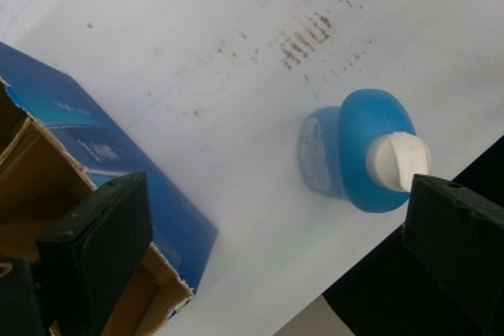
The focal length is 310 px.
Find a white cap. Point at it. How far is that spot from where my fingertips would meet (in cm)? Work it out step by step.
Where the fingertips would meet: at (273, 187), depth ~ 11.4 cm
White cap: at (397, 160), depth ~ 16.3 cm
Forward = object depth - fingertip depth = 16.3 - 11.4 = 4.9 cm
Right of the fingertips ~ 7.0 cm
Down from the fingertips ~ -1.1 cm
Distance = sqrt(forward**2 + right**2 + down**2) = sqrt(4.9**2 + 7.0**2 + (-1.1)**2) = 8.6 cm
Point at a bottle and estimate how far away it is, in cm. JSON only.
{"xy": [362, 151], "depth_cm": 18.5}
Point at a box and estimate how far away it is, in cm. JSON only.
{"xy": [40, 147], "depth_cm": 22.1}
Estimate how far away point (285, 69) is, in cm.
35.2
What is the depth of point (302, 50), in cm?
35.1
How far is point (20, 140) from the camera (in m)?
0.192
